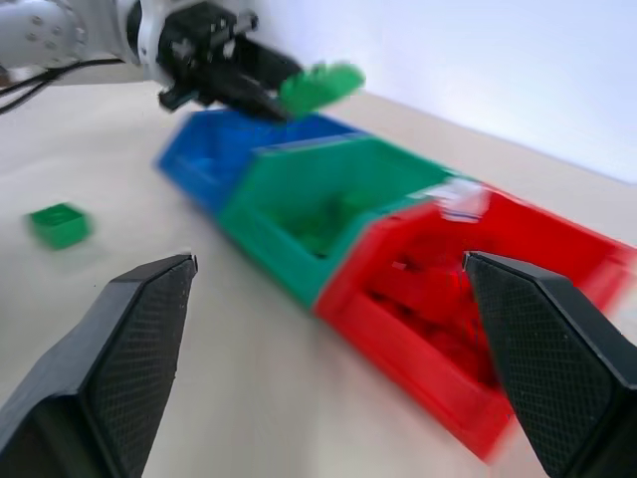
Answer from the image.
The green block near (61, 226) measures 4 cm across.
From the green block near (61, 226) to the blue block near (206, 159) it is 15 cm.
Checking the green block near (61, 226) against the blue block near (206, 159), the one with less depth is the green block.
